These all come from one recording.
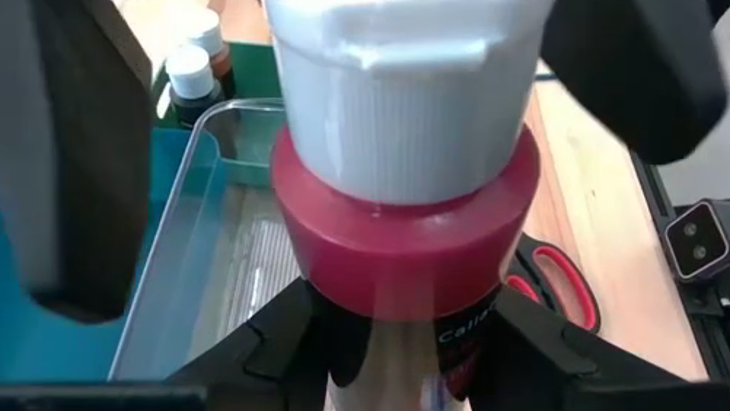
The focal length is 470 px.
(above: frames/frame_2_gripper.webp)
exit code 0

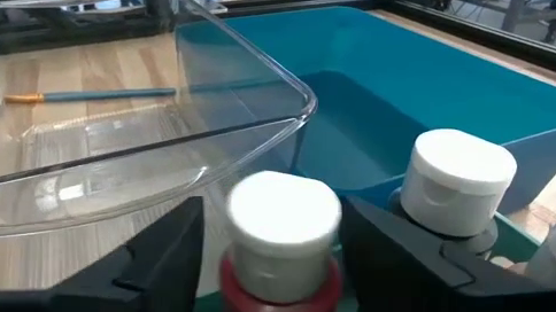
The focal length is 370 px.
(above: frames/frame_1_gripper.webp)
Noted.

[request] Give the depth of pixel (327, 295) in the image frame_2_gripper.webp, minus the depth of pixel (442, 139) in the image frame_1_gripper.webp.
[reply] -0.055 meters
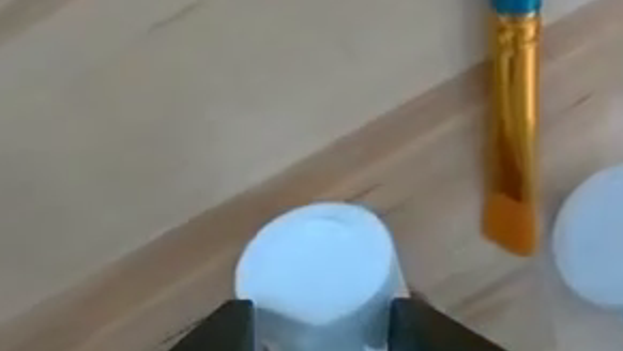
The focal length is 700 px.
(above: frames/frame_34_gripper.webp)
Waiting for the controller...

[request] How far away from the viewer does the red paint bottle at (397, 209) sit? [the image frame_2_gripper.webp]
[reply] 0.050 meters
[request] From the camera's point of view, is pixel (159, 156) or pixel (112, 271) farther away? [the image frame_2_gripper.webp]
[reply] Pixel (159, 156)
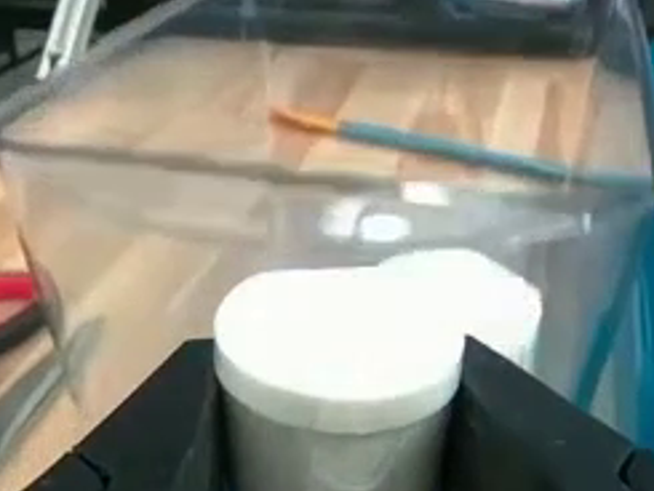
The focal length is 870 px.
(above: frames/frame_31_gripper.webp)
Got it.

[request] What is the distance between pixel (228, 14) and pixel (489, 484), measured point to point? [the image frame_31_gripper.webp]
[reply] 0.293 meters
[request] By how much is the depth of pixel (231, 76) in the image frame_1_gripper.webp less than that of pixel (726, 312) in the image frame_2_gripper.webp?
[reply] 0.111 meters
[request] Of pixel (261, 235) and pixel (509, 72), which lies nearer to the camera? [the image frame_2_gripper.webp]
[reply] Pixel (509, 72)
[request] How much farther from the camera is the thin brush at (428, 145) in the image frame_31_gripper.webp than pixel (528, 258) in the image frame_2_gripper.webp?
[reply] 0.113 meters
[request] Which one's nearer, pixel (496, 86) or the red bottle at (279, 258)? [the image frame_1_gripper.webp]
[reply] The red bottle at (279, 258)
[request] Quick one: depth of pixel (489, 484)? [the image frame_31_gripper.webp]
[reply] 0.085 meters
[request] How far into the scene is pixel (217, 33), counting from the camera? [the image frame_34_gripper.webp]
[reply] 0.103 meters
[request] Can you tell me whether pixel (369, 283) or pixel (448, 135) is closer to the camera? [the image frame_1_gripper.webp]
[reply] Pixel (369, 283)
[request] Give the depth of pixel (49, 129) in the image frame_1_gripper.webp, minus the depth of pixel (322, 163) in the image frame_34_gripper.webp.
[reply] 0.175 meters
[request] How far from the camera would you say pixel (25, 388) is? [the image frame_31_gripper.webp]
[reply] 0.270 meters
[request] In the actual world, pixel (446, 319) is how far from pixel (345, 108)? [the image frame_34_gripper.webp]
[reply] 0.039 meters
